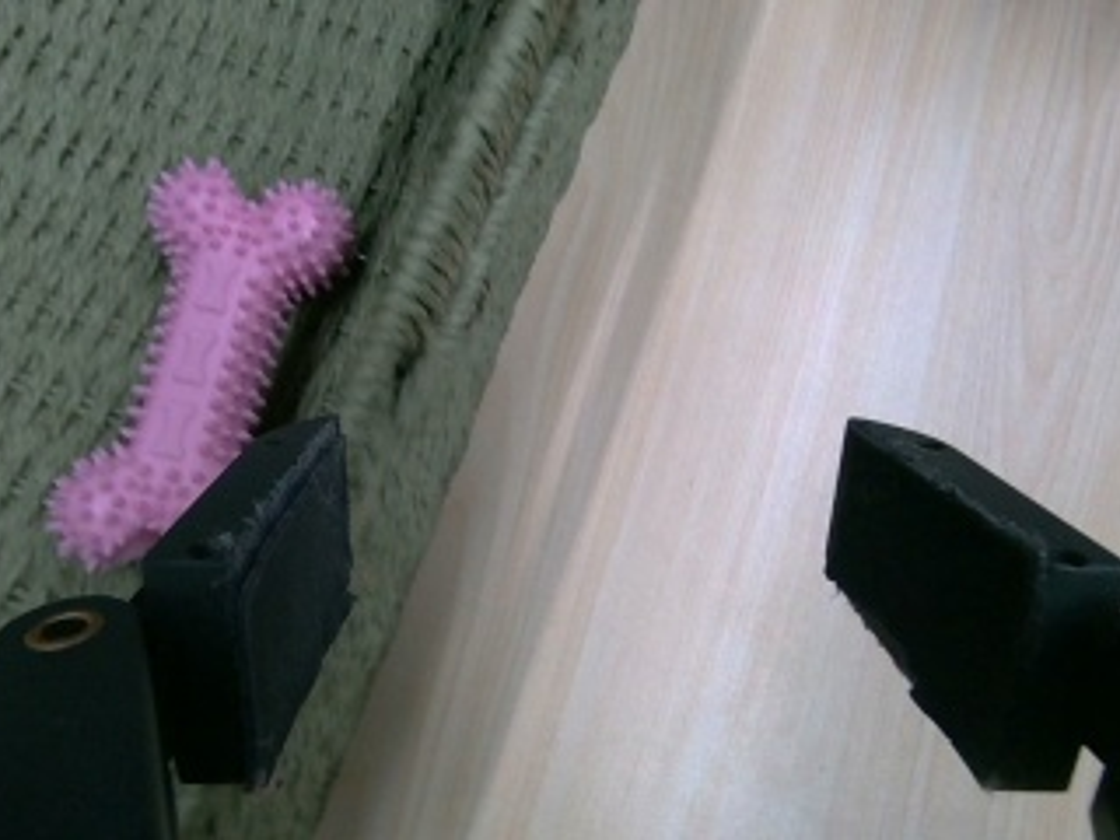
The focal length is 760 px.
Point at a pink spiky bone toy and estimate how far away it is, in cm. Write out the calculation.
Location: (204, 362)
Opposite edges: (139, 559), (257, 200)
Apparent size = sqrt((257 - 139)^2 + (559 - 200)^2) = 378 px
True size ≈ 10.2 cm
Depth = focal length * true size / apparent size = 760 * 10.2 / 378 = 20.5 cm
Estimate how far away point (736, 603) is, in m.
0.23
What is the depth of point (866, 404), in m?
0.24
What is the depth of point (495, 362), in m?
0.24
